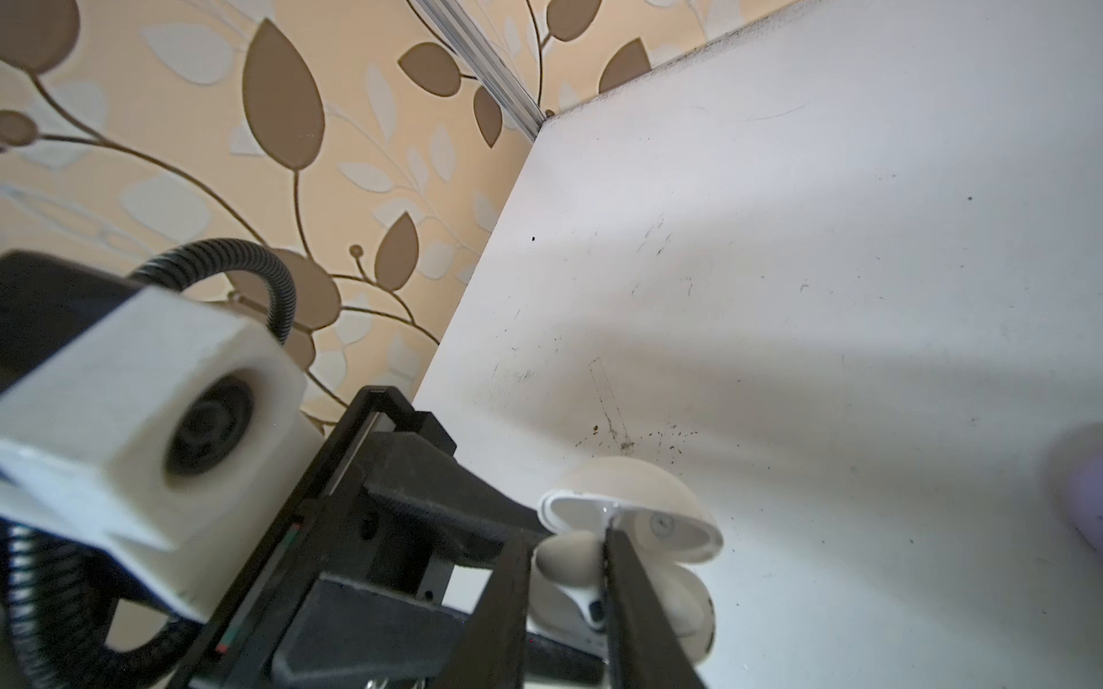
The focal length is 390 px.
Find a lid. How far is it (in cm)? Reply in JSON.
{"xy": [618, 491], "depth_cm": 10.0}
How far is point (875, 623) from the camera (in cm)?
17.5
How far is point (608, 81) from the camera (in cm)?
58.9
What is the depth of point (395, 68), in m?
0.550
